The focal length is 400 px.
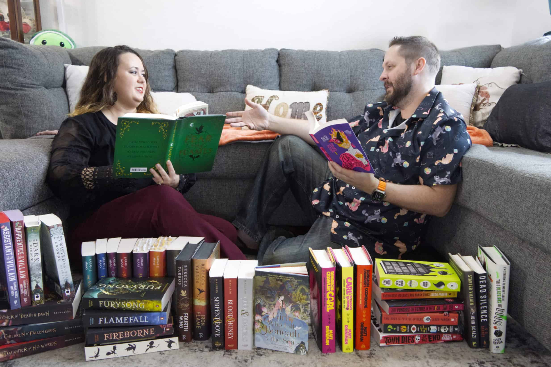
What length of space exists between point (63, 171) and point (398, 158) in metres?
1.06

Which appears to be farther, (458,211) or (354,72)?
(354,72)

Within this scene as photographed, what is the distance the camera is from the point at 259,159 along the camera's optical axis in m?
1.75

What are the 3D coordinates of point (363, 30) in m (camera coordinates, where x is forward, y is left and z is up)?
(2.64, -0.58, 1.01)

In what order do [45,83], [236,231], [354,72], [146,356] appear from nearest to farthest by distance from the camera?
[146,356], [236,231], [45,83], [354,72]

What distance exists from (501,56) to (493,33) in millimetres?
529

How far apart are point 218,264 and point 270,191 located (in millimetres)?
561

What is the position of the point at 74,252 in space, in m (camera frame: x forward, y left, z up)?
(1.29, 0.66, -0.23)

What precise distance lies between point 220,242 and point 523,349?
888mm

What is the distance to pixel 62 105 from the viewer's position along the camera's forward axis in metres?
1.97

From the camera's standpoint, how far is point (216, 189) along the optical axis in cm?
182

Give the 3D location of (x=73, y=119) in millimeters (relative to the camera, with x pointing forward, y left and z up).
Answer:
(1349, 688, 217)

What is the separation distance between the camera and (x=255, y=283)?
102 centimetres

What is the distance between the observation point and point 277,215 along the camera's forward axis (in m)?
1.79

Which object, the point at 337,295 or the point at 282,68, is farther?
the point at 282,68

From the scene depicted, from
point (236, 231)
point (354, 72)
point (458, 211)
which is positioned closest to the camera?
point (458, 211)

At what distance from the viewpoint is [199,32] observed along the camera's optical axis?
2644mm

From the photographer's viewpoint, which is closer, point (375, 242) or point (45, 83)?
point (375, 242)

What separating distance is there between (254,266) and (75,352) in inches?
19.8

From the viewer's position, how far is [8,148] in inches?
52.3

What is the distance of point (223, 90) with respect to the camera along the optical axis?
2261 millimetres

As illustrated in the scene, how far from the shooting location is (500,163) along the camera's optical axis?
1063 mm

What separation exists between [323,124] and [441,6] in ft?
6.76
